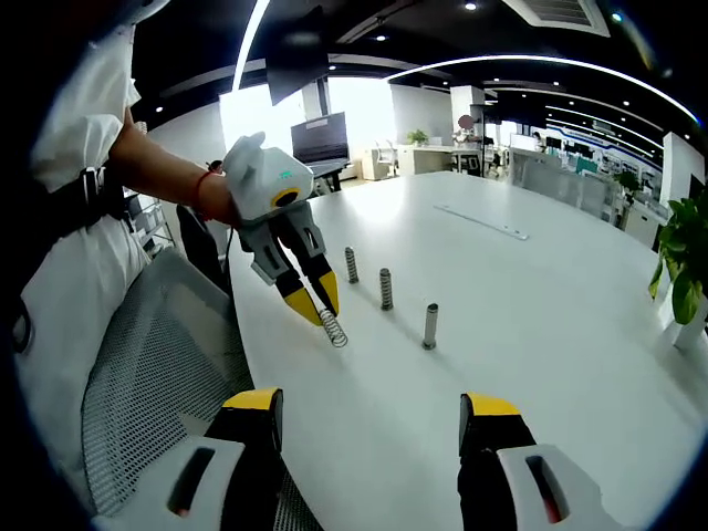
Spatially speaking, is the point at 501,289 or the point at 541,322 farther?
the point at 501,289

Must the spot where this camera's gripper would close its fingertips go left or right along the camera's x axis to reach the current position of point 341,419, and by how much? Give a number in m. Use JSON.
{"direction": "left", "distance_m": 0.025}

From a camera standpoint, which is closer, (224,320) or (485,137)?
(224,320)

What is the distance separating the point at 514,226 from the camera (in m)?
0.51

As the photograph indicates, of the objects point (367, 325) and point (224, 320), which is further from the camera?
point (224, 320)

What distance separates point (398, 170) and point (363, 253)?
167.09 inches

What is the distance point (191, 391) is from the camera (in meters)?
0.17

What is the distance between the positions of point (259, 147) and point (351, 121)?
4.92m

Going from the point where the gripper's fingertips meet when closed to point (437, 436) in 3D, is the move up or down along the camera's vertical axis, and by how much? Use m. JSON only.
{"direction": "down", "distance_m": 0.073}

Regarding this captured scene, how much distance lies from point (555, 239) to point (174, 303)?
782mm

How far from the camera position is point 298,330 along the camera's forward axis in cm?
29.6

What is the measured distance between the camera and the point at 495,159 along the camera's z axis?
3.89m

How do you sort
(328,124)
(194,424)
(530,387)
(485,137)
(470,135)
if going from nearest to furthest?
(194,424) → (530,387) → (328,124) → (485,137) → (470,135)

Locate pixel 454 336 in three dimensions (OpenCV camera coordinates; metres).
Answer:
(0.107, 0.064, 0.260)

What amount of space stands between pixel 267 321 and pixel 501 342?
0.31 meters

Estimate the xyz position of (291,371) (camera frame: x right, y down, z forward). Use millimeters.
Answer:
(-82, 100, 243)

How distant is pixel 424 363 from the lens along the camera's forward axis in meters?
0.24

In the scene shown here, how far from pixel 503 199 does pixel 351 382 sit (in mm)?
805

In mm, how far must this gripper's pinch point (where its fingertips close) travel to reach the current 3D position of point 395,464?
96

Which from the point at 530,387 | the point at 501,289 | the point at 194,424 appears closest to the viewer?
the point at 194,424

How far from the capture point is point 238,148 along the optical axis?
0.15 m

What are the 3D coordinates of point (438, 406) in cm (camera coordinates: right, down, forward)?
(7.0, 11.7, 19.2)

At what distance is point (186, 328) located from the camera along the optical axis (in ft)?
0.80

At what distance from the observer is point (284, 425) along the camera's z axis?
0.19 meters

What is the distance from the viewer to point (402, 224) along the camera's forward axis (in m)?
0.55

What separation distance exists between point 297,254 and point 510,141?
3221mm

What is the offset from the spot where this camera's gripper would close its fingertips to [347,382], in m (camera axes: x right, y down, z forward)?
(-0.021, 0.041, 0.102)
